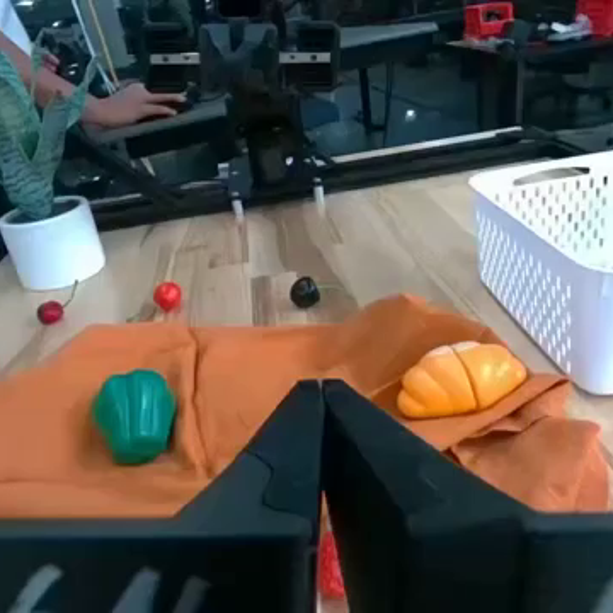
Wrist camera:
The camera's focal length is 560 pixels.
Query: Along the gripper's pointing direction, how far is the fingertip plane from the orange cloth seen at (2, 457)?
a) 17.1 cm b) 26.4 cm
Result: a
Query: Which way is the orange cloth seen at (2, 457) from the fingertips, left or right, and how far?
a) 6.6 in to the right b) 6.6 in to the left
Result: b
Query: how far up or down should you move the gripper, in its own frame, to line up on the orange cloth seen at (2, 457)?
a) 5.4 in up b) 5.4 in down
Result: b
